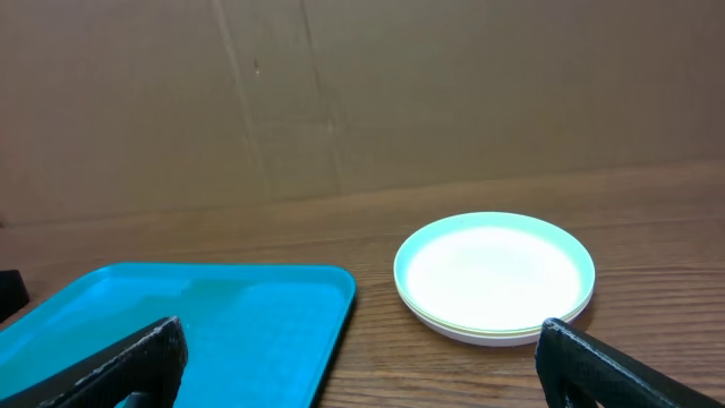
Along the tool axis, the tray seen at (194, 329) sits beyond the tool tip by twenty-three centimetres.
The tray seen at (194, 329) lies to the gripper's left.
